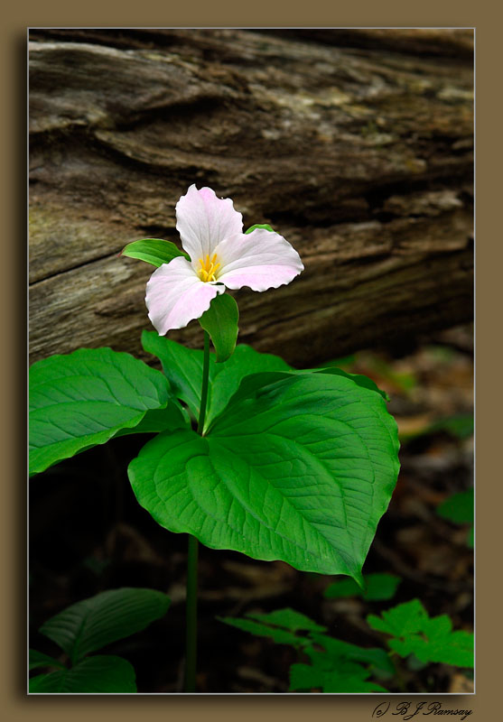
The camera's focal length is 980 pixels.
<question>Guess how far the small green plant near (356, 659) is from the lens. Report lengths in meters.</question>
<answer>0.576 m, roughly.</answer>
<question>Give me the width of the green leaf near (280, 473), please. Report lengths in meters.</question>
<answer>0.126 m, roughly.</answer>
